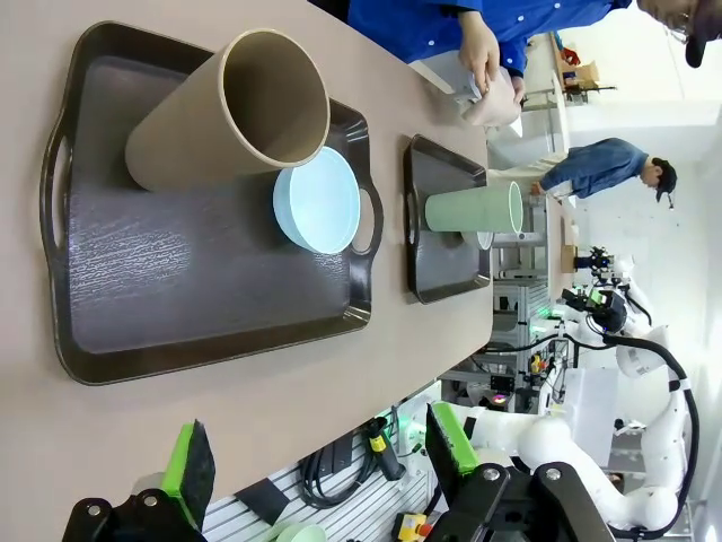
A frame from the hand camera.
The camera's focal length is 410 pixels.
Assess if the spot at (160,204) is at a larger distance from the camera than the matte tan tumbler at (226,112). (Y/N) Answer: Y.
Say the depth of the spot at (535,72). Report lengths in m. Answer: Looks like 3.287 m.
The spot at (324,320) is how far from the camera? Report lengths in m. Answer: 0.499 m.
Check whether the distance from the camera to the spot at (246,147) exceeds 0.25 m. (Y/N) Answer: N.
